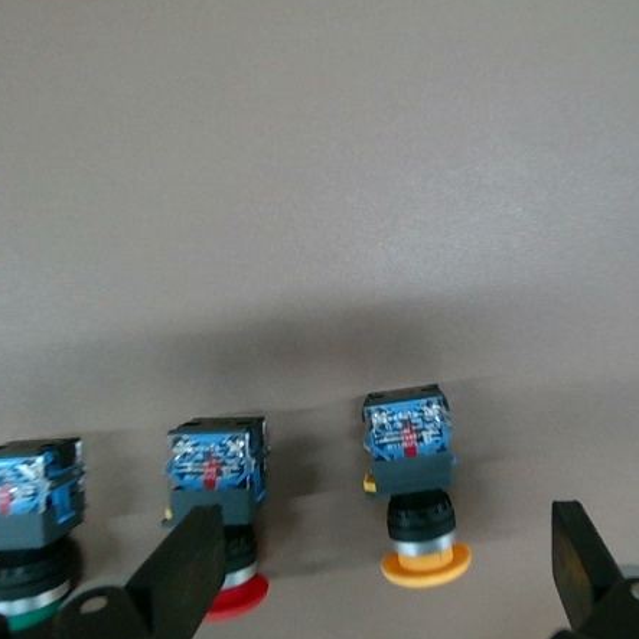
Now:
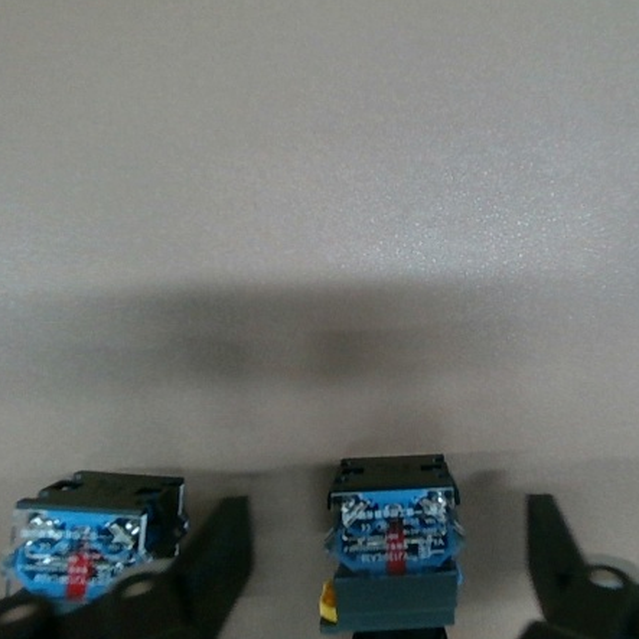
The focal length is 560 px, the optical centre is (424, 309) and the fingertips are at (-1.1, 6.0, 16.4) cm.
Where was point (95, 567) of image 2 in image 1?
[220, 468]
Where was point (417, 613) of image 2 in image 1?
[427, 480]
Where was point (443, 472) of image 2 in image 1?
[437, 392]
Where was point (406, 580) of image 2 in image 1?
[417, 460]
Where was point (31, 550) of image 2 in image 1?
[179, 461]
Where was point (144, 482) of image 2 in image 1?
[240, 419]
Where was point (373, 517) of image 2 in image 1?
[392, 420]
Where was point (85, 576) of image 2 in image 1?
[215, 474]
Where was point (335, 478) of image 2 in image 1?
[365, 401]
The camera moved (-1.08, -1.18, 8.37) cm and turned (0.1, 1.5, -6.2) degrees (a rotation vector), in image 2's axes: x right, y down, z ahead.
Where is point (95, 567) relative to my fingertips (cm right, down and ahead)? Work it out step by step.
Match in image 1: (220, 468)
Lens distortion: small
Without the rotation = (220, 468) rotated by (-0.1, -1.5, 6.2) degrees = (187, 447)
Parallax in y = 447 - 567 = -120 px
Pixels from centre = 447 - 309 = 138 px
Depth = (focal length · move down - pixels from centre · move ahead) / parallax = (560 · (-1.18) - 138 · 8.37) / (-120) = (-660.8 - 1155.06) / (-120) = -1815.86 / (-120) = 15.1 cm
Right of the camera = (x - centre x) · depth / focal length = (95 - 424) · 15.1 / 560 = -8.9 cm
Down from the camera = (y - centre y) · depth / focal length = (567 - 309) · 15.1 / 560 = 7.0 cm
From the fingertips = (right, down, depth) - fingertips = (-8.9, 7.0, 15.1) - (-1.1, 6.0, 16.4) = (-7.8, 1.0, -1.3) cm
Between the fingers? no
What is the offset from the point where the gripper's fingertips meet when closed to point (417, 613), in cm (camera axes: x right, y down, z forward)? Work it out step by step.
Match in image 1: (427, 480)
Lens distortion: small
Without the rotation = (427, 480) rotated by (-0.1, -1.5, 6.2) degrees = (394, 480)
Parallax in y = 480 - 613 = -133 px
Pixels from centre = 480 - 309 = 171 px
Depth = (focal length · move down - pixels from centre · move ahead) / parallax = (560 · (-1.18) - 171 · 8.37) / (-133) = (-660.8 - 1431.27) / (-133) = -2092.07 / (-133) = 15.7 cm
Right of the camera = (x - centre x) · depth / focal length = (417 - 424) · 15.7 / 560 = -0.2 cm
Down from the camera = (y - centre y) · depth / focal length = (613 - 309) · 15.7 / 560 = 8.5 cm
From the fingertips = (right, down, depth) - fingertips = (-0.2, 8.5, 15.7) - (-1.1, 6.0, 16.4) = (0.9, 2.5, -0.7) cm
Between the fingers? no
